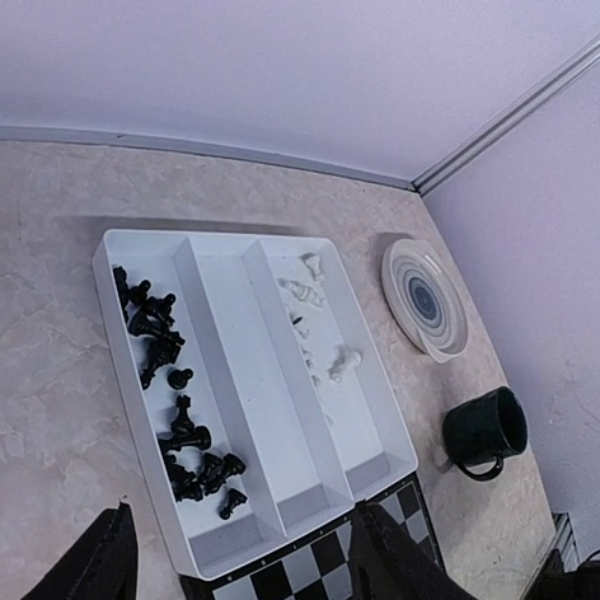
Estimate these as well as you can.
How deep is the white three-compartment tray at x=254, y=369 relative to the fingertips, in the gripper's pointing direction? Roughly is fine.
Projected onto the approach axis, the distance from the fingertips to the white three-compartment tray at x=254, y=369 comes to 11 in.
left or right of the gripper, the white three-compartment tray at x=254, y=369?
Aligning the TCP with the white three-compartment tray at x=254, y=369 requires a shift to the right.
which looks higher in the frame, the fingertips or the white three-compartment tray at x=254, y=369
The white three-compartment tray at x=254, y=369 is higher in the frame.
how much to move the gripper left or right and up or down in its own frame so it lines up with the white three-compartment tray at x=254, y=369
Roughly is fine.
The in-plane displacement from the gripper axis to the white three-compartment tray at x=254, y=369 amounts to 1 in right and 5 in down.
